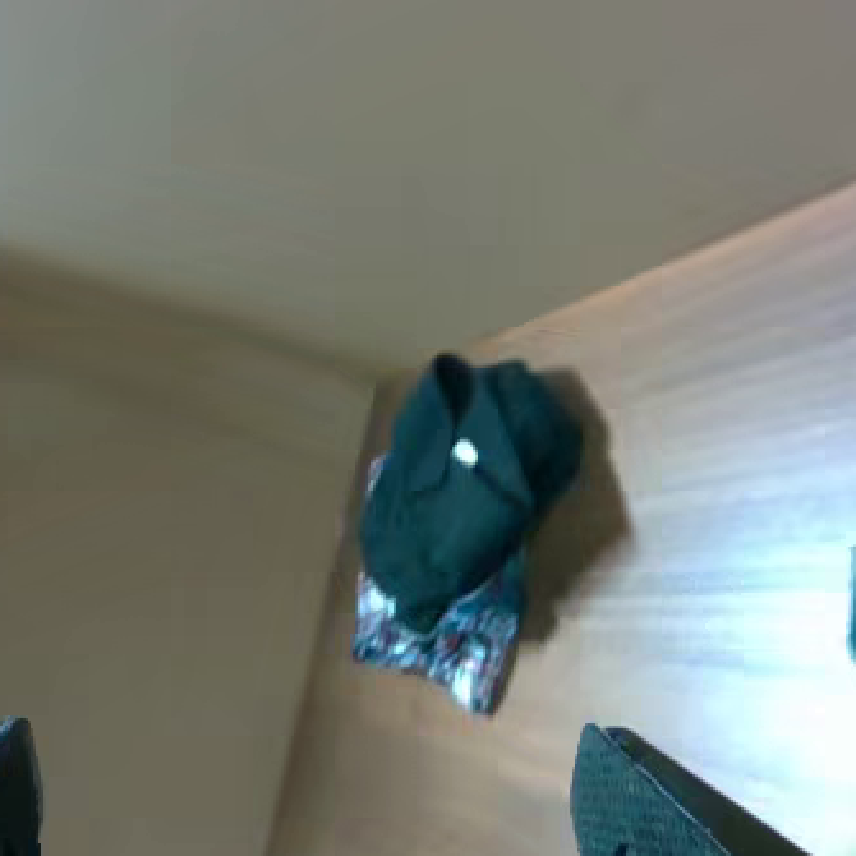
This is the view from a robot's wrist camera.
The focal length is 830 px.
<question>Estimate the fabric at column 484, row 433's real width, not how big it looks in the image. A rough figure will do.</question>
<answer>Best guess: 209 millimeters.</answer>
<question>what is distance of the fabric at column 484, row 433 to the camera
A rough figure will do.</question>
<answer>621 millimeters, roughly.</answer>
